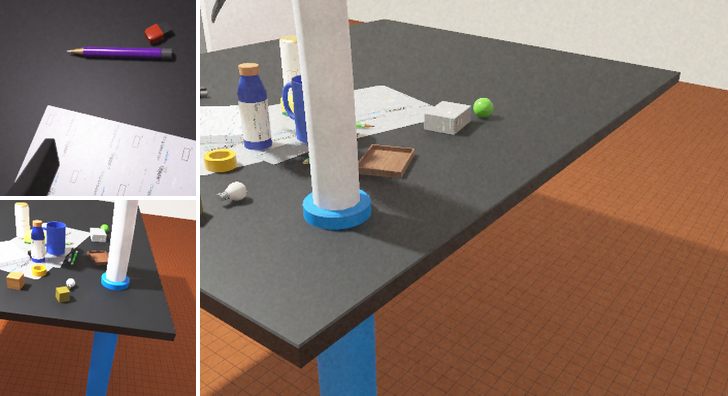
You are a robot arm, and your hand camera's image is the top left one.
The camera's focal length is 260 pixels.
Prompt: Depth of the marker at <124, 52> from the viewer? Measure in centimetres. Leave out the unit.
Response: 33.5

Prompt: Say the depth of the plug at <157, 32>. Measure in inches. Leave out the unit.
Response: 13.1

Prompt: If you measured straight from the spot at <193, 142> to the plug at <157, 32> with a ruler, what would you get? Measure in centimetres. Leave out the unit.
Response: 15.1

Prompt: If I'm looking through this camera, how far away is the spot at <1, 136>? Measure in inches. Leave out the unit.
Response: 13.6

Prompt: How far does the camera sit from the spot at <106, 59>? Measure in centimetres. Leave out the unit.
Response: 35.2

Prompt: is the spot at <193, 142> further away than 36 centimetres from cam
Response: no

